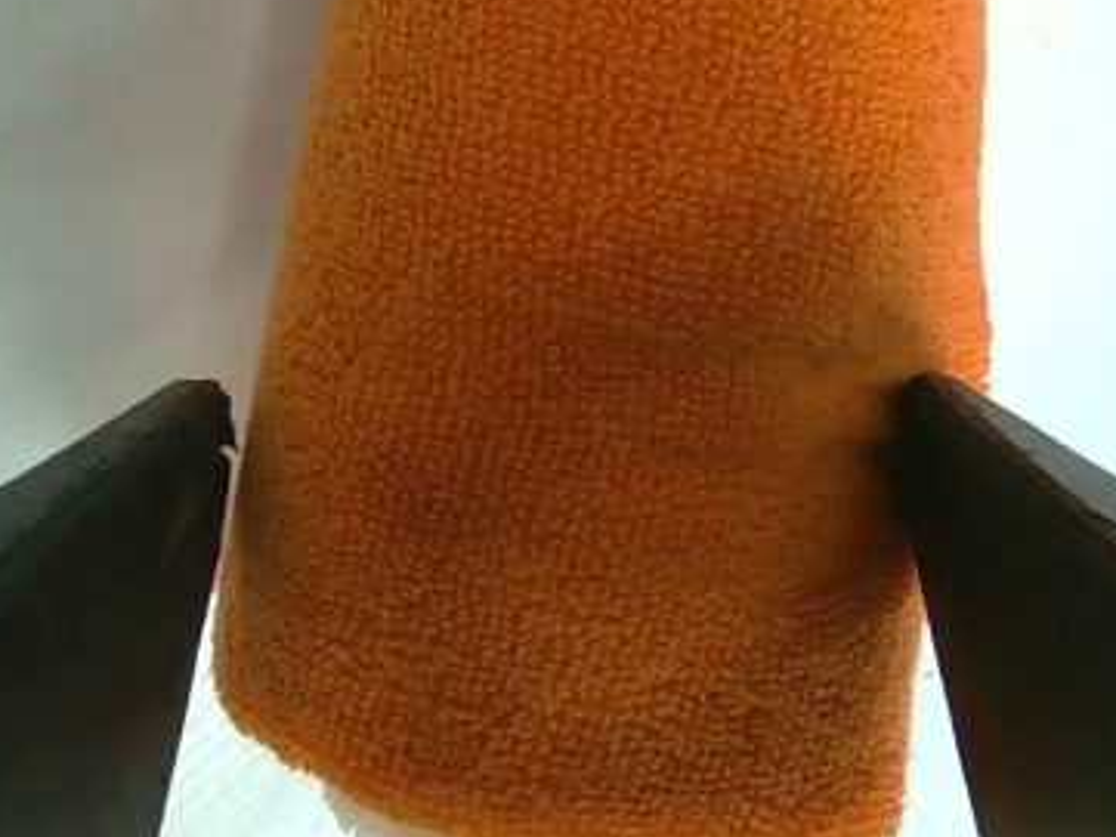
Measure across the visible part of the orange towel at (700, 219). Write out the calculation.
Real size: about 7.3 cm
Edges: (305, 144), (982, 274)
Size in the image = sqrt((982 - 305)^2 + (274 - 144)^2) = 689 px
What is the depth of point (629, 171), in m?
0.127
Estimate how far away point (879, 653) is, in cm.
13.7
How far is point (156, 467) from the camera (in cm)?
12.3
